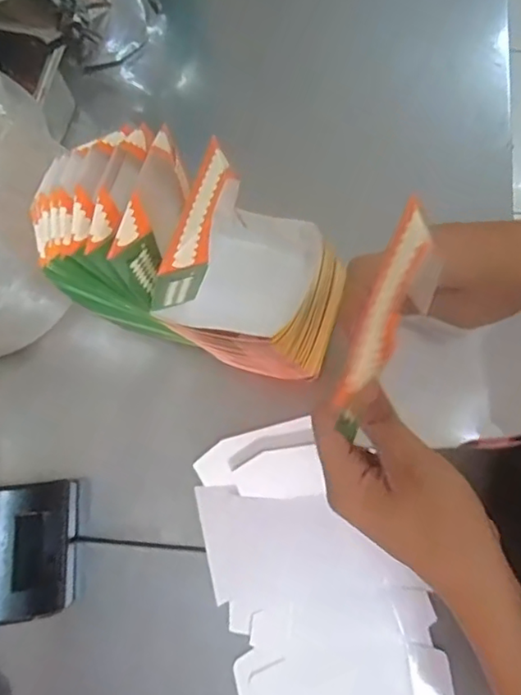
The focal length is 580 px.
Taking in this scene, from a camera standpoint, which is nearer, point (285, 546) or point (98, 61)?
point (285, 546)

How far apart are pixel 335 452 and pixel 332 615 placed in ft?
0.972

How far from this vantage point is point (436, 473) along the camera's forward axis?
316 millimetres

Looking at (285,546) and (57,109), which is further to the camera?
(57,109)

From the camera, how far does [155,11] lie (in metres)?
0.666

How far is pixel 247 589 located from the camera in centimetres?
56.3

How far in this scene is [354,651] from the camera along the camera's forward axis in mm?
555

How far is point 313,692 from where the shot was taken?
21.46 inches

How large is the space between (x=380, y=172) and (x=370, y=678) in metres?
0.946

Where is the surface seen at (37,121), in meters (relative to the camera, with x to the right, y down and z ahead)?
(-0.171, -0.177, 0.444)

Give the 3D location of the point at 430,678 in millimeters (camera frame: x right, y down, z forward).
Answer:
(156, 294, 544)

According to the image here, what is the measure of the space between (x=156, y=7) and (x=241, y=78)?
355 mm

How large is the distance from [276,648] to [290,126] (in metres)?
0.896

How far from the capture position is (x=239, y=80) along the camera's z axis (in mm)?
998

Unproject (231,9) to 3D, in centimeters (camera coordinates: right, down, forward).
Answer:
(-4.5, -55.0, 89.0)

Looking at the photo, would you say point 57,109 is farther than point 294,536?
Yes

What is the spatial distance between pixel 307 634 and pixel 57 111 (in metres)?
0.596

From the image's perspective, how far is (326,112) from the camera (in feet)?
3.609

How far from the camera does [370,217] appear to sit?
125.2cm

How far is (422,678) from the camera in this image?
1.790 ft

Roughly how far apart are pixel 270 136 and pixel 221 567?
32.19 inches
